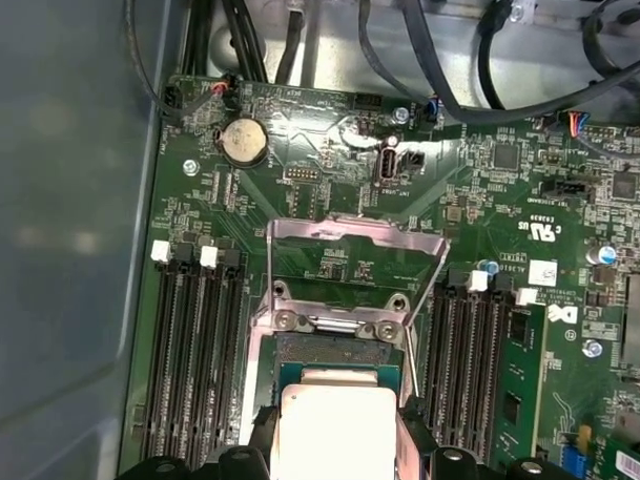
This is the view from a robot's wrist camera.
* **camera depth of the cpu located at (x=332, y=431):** 5.9 in
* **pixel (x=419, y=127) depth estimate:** 7.8 in
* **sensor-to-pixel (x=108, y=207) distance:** 6.2 in
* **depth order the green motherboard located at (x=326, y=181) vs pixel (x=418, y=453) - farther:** the green motherboard located at (x=326, y=181)
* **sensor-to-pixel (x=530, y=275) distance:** 7.7 in
